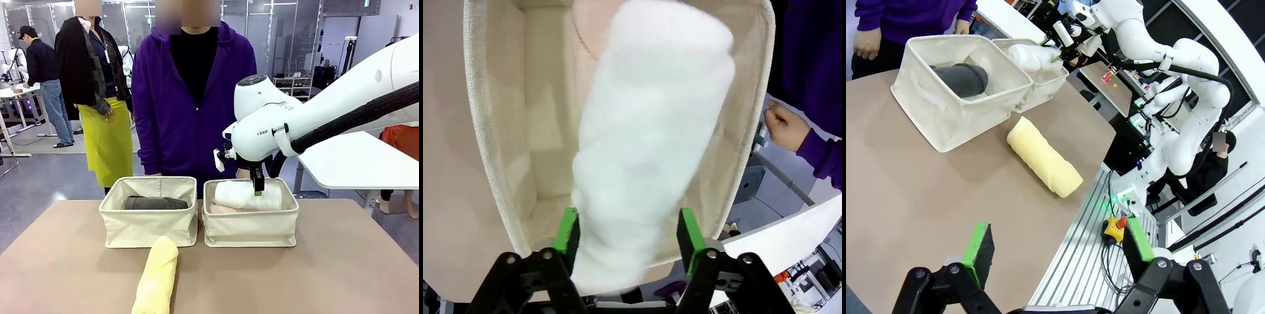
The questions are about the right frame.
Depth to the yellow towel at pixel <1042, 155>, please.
56.1 cm.
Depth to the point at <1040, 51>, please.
68.3 cm.
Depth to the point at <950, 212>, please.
38.6 cm.
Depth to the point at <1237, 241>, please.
176.0 cm.
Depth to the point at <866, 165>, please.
31.6 cm.
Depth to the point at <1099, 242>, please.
83.0 cm.
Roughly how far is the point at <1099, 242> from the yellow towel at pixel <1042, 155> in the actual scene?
45.5 cm.
